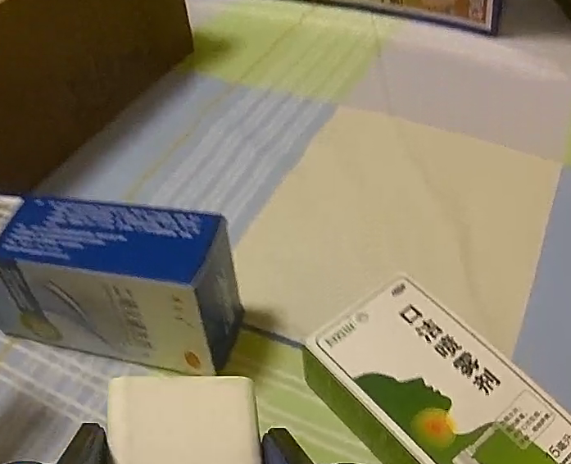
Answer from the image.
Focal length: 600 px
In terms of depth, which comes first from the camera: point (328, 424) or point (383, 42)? point (328, 424)
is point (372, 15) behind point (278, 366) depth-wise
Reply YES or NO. YES
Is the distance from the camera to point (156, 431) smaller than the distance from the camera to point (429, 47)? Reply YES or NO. YES
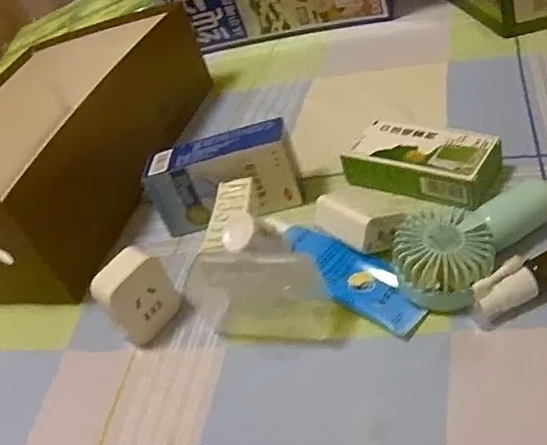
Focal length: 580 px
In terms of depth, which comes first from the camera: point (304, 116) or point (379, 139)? point (379, 139)
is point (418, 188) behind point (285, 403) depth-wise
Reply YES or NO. YES
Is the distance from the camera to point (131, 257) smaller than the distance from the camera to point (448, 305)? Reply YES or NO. NO
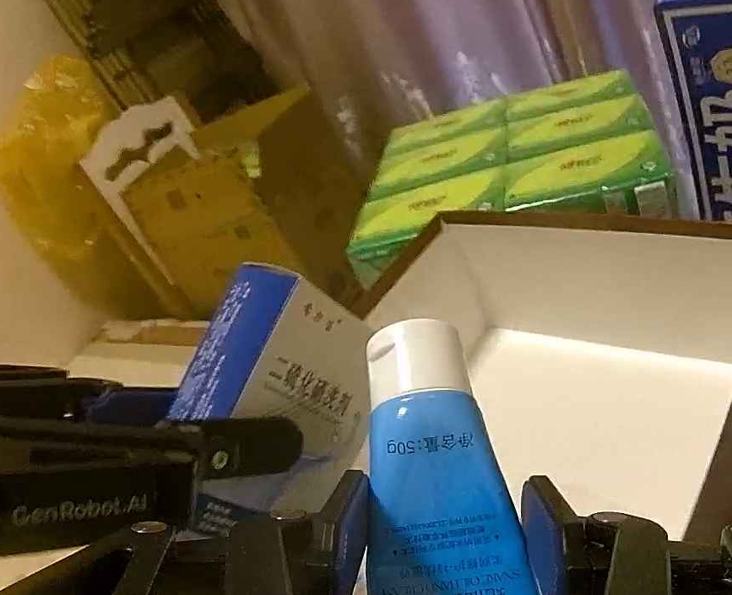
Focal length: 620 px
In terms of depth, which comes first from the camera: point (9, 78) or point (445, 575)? point (445, 575)
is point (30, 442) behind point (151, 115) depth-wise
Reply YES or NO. NO
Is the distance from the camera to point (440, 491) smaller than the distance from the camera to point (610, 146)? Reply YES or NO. YES
